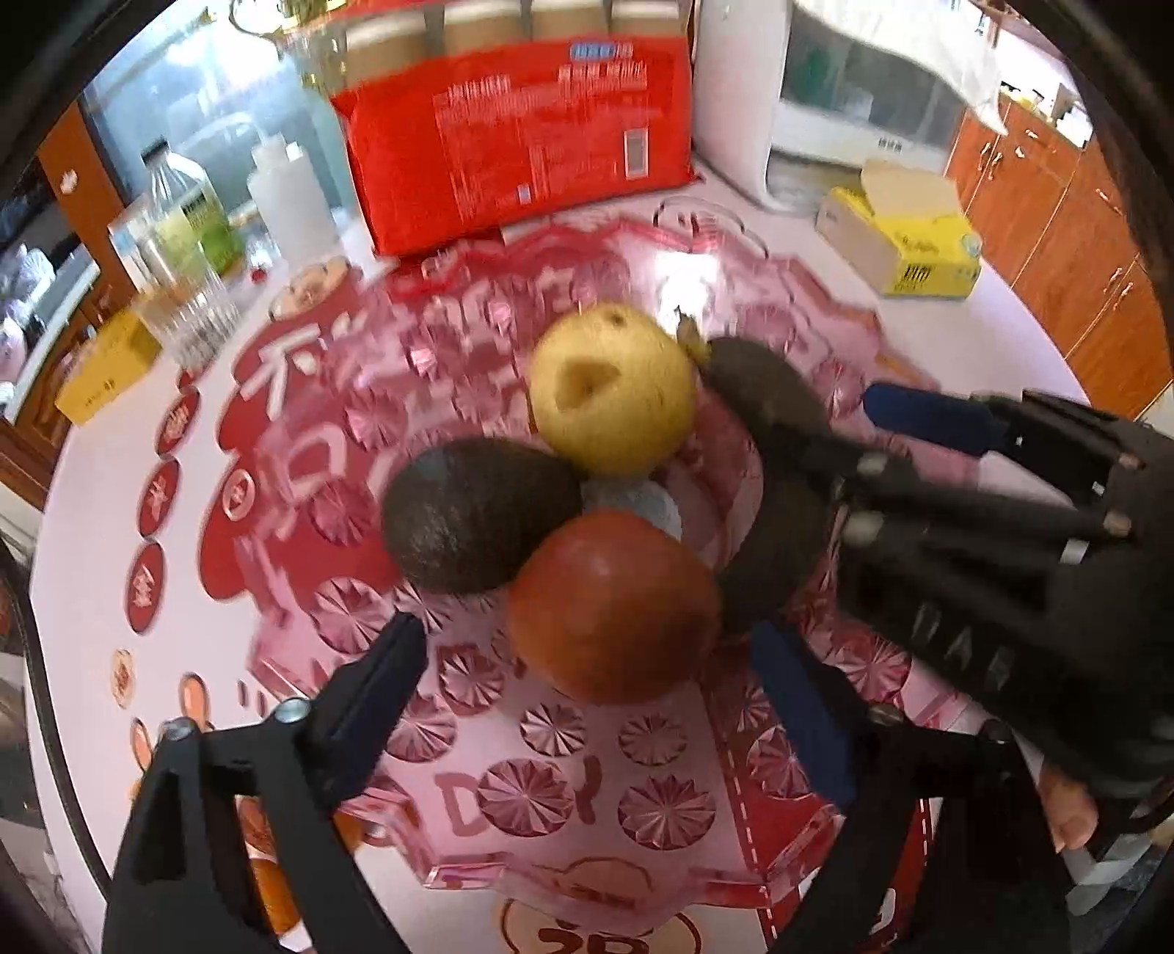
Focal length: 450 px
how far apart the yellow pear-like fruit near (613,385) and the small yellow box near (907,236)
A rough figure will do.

30 cm

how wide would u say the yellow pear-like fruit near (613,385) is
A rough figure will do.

7 cm

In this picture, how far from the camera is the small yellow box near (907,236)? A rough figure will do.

24 cm

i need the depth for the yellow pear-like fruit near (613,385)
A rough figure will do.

16 cm

